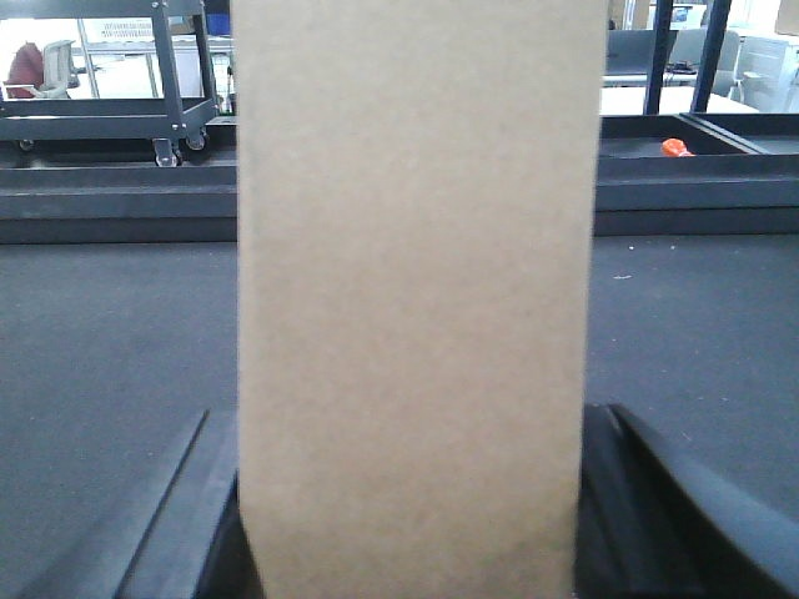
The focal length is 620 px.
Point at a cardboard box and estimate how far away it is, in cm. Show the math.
Position in the image: (412, 250)
Endpoints: (239, 299), (587, 299)
Span in the image = 587 - 239 = 348 px
Physical span ≈ 4.8 cm
Distance from the camera = focal length × physical span / span in the image = 620 × 4.8 / 348 = 8.6 cm
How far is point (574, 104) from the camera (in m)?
0.083
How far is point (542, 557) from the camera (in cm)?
8.8
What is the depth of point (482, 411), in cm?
8.6
